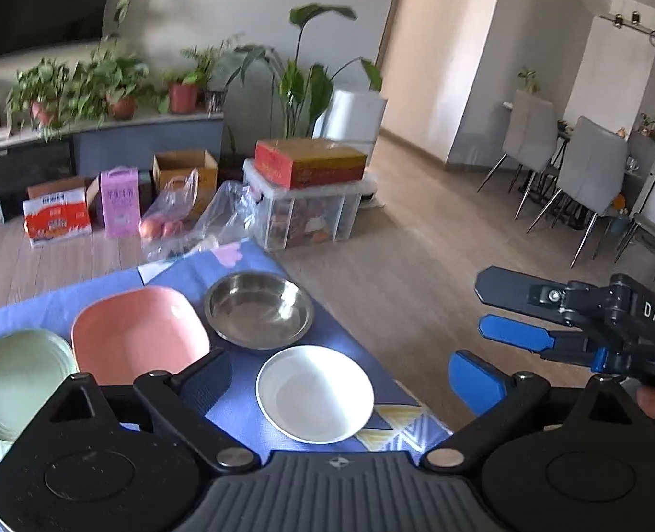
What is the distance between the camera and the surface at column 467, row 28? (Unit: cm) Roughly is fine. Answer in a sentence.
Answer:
The camera sees the surface at column 467, row 28 at a depth of 200 cm.
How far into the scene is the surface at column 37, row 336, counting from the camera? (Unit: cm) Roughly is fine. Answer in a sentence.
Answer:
The distance between the lens and the surface at column 37, row 336 is 26 cm.
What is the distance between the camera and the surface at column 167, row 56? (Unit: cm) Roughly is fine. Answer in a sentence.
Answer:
The estimated depth of the surface at column 167, row 56 from the camera is 119 cm.
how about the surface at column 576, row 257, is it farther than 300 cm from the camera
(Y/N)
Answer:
N.
